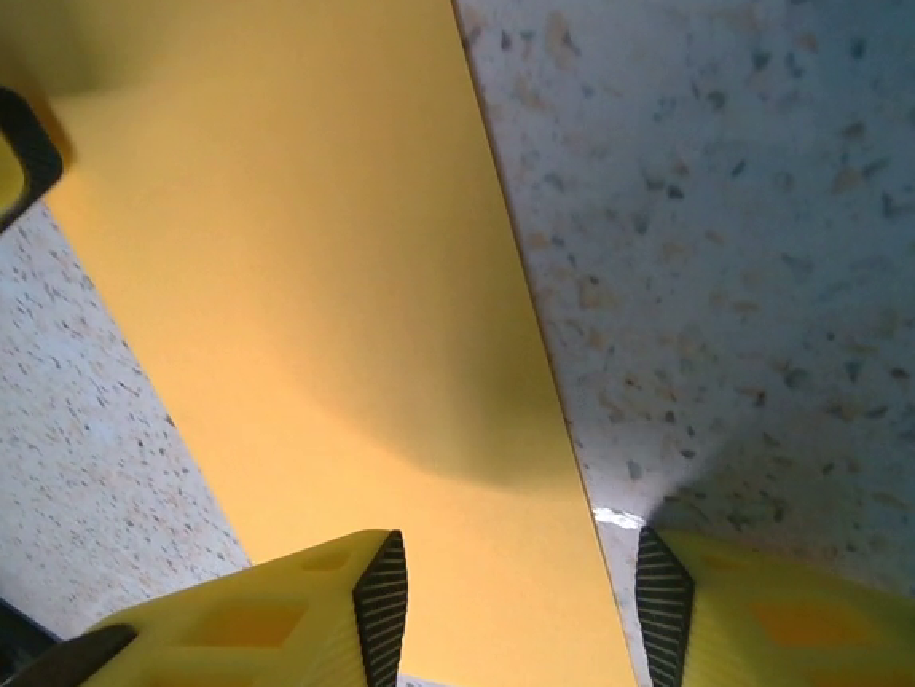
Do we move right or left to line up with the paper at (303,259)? left
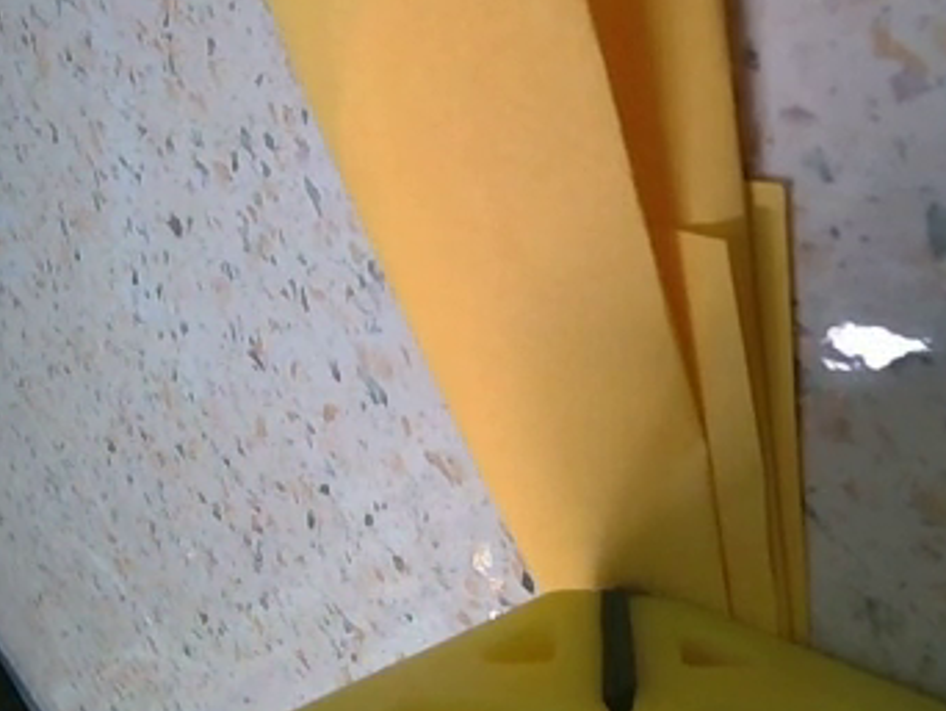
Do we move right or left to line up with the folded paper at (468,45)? left
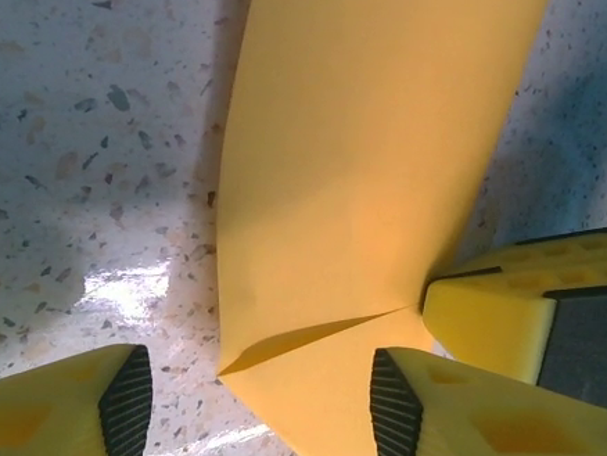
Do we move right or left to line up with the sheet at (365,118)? right
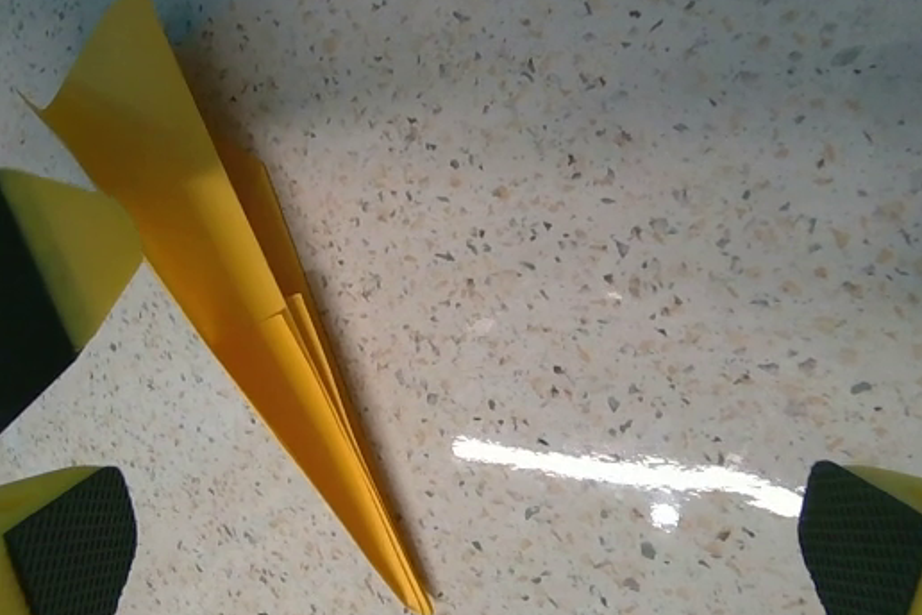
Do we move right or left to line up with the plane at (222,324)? left
